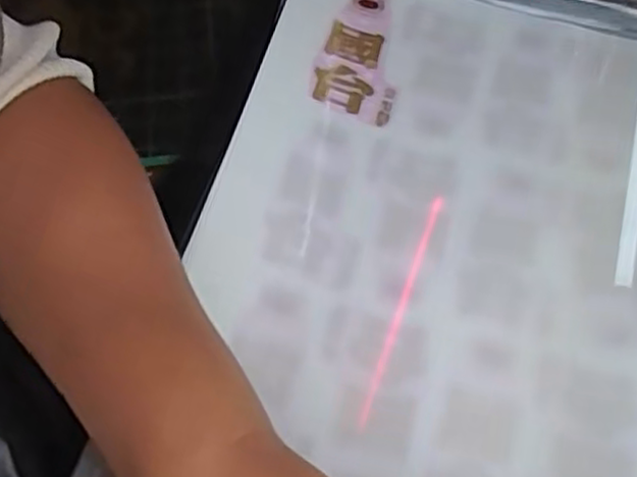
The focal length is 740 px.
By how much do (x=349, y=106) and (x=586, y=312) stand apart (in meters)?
0.167

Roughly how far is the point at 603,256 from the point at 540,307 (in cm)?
4.6

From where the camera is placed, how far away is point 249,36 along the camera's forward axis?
0.667 meters

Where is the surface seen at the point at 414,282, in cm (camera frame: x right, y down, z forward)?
(4.7, 2.2, 35.8)

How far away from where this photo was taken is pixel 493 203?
0.378 m

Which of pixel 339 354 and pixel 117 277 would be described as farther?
pixel 339 354

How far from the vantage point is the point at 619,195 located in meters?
0.379

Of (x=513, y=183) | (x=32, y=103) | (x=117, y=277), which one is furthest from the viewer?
(x=513, y=183)

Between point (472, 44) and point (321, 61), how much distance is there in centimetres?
8.9

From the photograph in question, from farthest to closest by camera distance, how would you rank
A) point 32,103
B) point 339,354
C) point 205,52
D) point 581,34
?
1. point 205,52
2. point 581,34
3. point 339,354
4. point 32,103

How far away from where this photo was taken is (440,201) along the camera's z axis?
38.0cm

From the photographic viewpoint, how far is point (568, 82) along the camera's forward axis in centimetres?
42.1

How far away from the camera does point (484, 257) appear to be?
364 millimetres

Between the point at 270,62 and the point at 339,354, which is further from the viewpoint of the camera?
the point at 270,62

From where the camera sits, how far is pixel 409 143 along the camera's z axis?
0.398m

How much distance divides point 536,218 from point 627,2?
0.165m

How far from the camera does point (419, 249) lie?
36.8 centimetres

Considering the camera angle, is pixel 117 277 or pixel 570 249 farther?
pixel 570 249

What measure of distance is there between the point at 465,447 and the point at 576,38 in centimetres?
26.2

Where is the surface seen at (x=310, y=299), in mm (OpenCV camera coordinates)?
(-3, 28, 347)

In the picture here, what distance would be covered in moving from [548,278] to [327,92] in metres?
0.155

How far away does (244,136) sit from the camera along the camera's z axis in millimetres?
377

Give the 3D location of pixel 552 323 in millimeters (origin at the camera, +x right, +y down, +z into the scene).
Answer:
(112, 41, 347)
